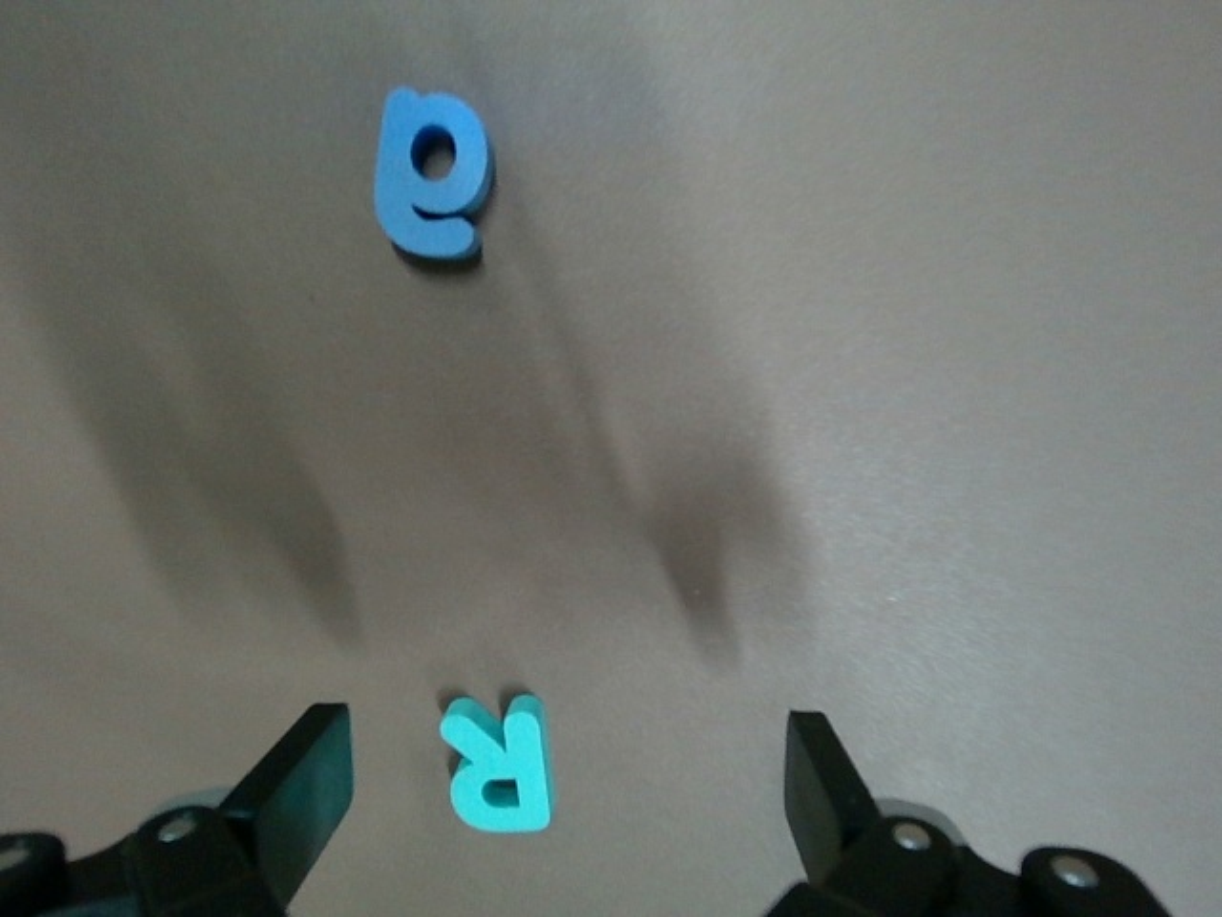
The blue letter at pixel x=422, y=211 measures 24 millimeters across.
